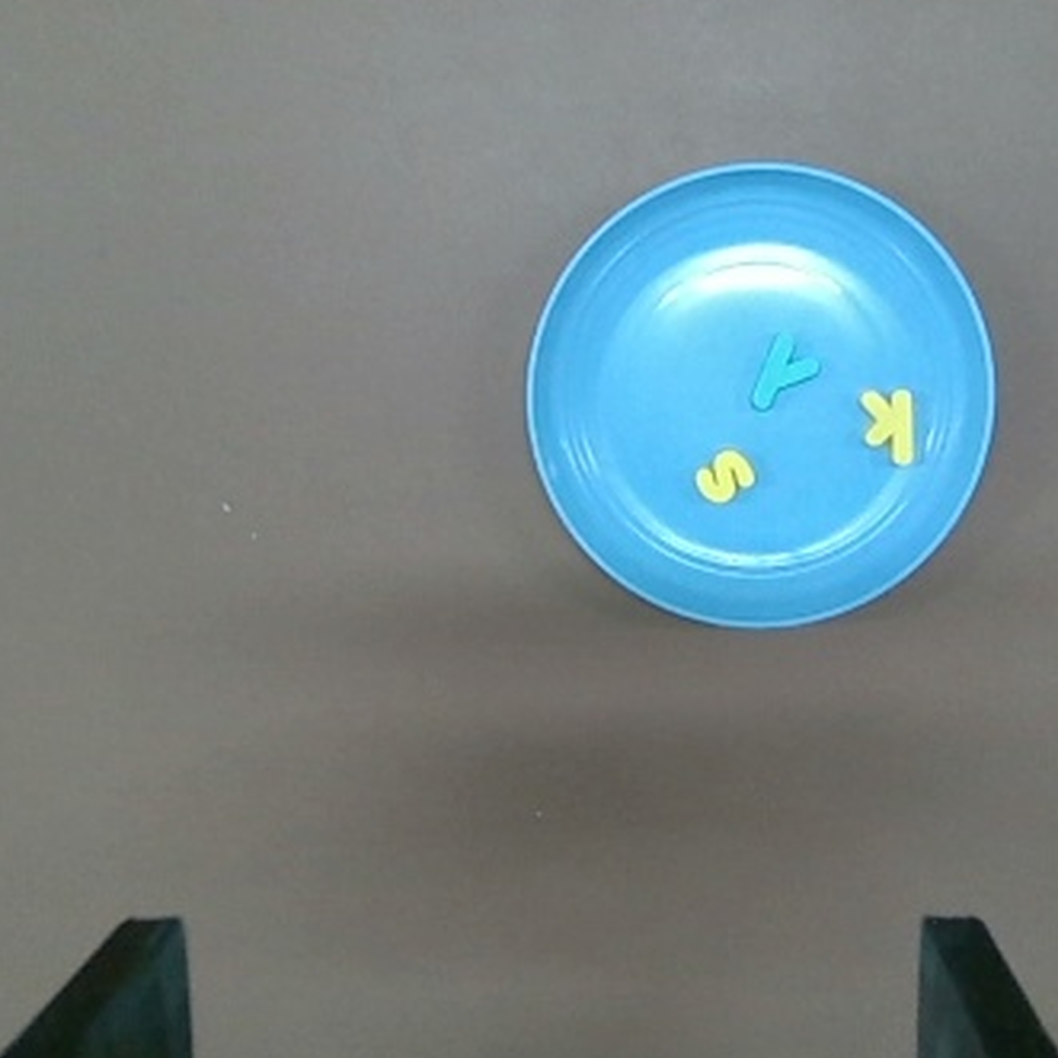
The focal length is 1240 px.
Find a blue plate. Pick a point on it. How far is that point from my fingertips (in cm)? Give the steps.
Where the fingertips would meet: at (558, 945), depth ≈ 16.4 cm
Blue plate: at (765, 365), depth ≈ 53.9 cm
Forward = object depth - fingertip depth = 53.9 - 16.4 = 37.5 cm
Right of the fingertips ≈ 6.6 cm
Down from the fingertips ≈ -11.1 cm
Distance = √(forward² + right² + down²) = √(37.5² + 6.6² + (-11.1)²) = 39.7 cm
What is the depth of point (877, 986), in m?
0.584
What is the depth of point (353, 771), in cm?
57.9
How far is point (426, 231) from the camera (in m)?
0.545
